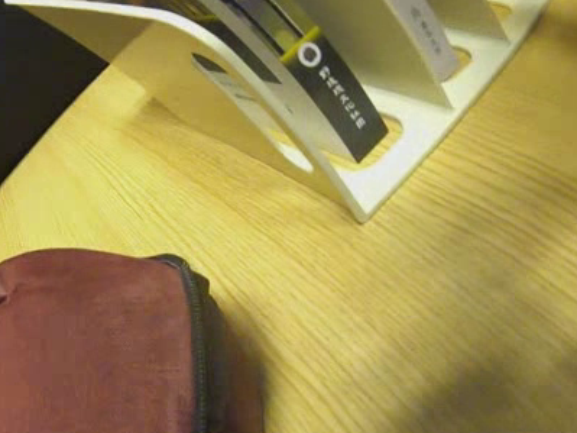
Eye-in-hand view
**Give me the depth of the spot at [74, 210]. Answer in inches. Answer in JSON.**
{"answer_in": 15.9}

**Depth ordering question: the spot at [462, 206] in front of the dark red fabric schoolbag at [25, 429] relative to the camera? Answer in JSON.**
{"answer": false}

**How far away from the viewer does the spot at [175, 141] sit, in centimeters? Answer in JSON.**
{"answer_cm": 39.2}

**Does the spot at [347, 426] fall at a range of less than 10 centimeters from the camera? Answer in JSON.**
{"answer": false}

